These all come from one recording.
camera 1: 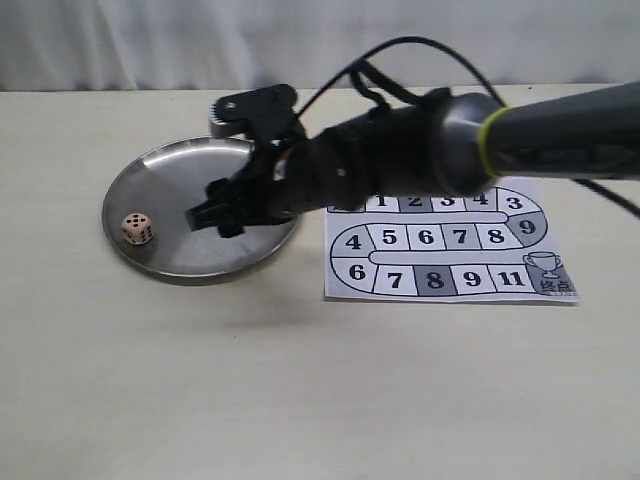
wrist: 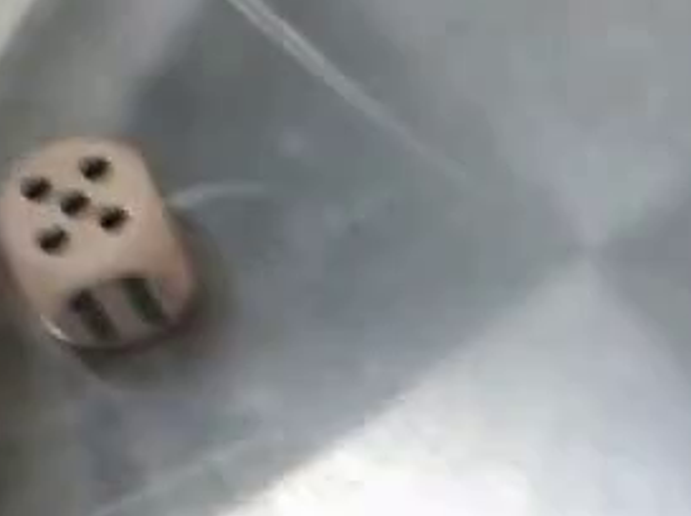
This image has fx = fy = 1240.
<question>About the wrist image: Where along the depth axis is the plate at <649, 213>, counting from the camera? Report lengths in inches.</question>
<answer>9.7</answer>
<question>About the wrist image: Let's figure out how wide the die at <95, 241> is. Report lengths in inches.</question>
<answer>1.3</answer>
